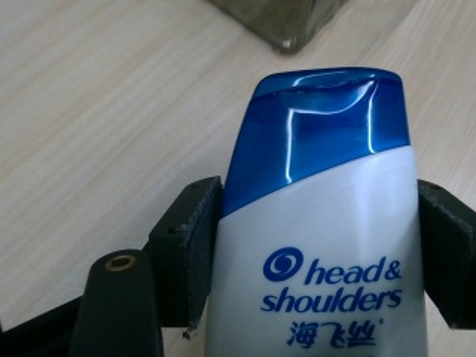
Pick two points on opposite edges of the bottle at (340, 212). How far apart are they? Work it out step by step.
True size ≈ 5.0 cm
Edge pixels: (222, 212), (417, 212)
Apparent size = 417 - 222 = 195 px
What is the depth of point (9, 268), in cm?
12.6
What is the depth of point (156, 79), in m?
0.16
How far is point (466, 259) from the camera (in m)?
0.07
